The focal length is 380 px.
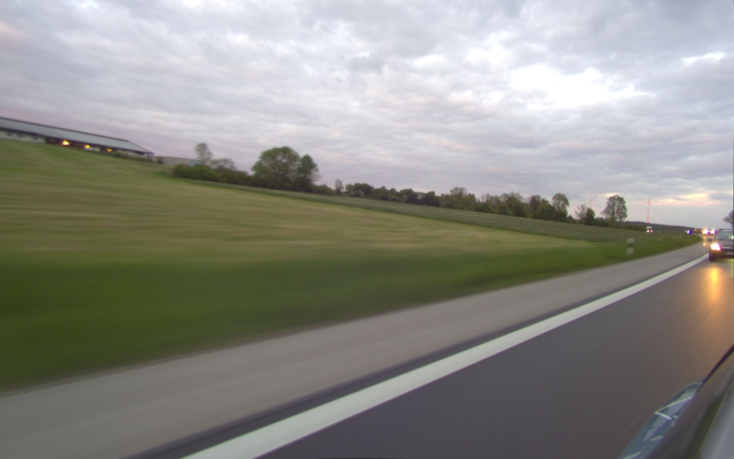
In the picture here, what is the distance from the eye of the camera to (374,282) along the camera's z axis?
7861 millimetres

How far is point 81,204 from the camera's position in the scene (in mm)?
20358

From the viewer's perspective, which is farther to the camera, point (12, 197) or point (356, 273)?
point (12, 197)

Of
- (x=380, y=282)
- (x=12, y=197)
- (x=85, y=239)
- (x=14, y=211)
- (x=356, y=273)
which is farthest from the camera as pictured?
(x=12, y=197)

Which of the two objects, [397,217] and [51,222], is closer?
[51,222]

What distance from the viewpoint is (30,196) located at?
2189 cm

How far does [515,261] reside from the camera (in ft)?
38.3

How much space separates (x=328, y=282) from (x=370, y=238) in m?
13.2

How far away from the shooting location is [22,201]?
19184 millimetres

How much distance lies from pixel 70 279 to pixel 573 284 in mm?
10966

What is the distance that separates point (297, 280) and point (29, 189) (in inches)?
1088

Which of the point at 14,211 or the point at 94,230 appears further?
the point at 14,211

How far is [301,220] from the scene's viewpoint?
2834 centimetres

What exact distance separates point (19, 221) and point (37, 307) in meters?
11.1

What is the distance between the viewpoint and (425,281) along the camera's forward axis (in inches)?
332

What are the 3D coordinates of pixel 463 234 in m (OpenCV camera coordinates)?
(7.88, 0.72, 29.50)

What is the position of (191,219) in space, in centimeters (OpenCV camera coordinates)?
(-897, -28, 1990)

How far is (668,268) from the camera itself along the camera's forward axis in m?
14.1

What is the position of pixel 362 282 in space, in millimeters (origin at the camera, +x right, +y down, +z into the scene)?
(3, 1098, 7599)

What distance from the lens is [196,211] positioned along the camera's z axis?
2436cm

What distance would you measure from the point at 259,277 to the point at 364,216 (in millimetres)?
30773

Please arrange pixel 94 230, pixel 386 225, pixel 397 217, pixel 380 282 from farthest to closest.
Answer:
pixel 397 217 > pixel 386 225 > pixel 94 230 > pixel 380 282

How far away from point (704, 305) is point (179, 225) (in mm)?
17856
